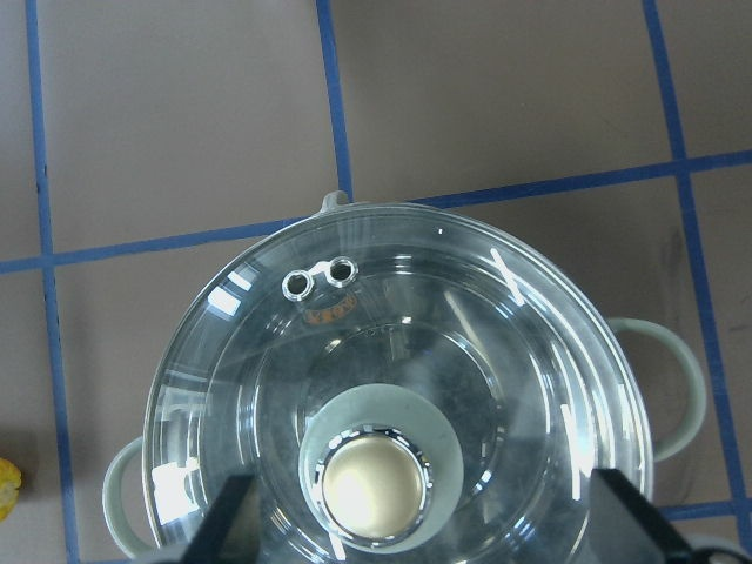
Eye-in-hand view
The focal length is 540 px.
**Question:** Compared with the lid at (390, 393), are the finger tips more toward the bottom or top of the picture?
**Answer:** bottom

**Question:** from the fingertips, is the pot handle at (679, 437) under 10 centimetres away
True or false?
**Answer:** false

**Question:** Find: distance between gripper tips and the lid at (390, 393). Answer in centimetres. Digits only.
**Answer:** 7.0

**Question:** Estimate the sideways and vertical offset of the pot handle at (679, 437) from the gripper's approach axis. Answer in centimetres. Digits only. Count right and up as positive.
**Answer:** 13.1, -2.5

